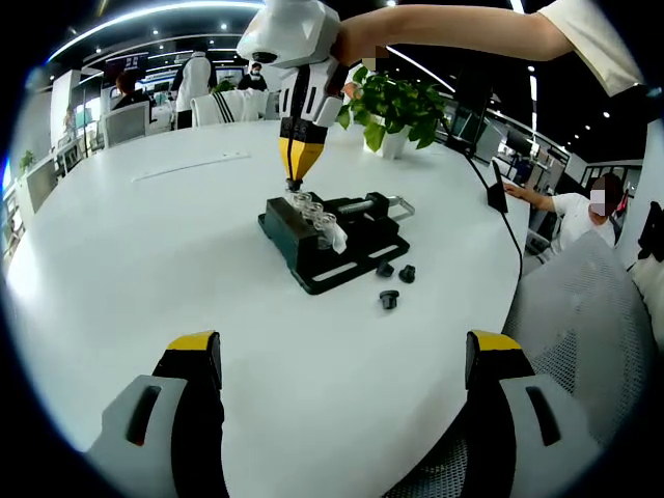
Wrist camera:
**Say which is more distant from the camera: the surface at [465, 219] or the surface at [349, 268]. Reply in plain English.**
Looks like the surface at [465, 219].

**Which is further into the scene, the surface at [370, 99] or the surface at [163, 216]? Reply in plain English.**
The surface at [370, 99] is further away.

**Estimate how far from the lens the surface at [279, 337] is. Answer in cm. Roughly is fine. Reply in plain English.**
Maybe 15 cm.

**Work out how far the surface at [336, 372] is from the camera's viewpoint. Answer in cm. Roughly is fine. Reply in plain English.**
It's roughly 14 cm from the lens.

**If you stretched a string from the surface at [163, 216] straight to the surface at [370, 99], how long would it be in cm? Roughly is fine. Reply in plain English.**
I get 60 cm.

